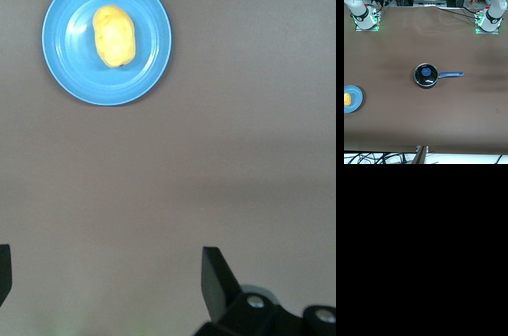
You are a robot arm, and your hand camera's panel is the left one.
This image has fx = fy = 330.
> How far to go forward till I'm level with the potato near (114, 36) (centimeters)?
Something like 33 centimeters.
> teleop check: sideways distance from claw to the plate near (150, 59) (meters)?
Approximately 0.04 meters to the right.
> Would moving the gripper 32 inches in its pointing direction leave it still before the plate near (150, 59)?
No.
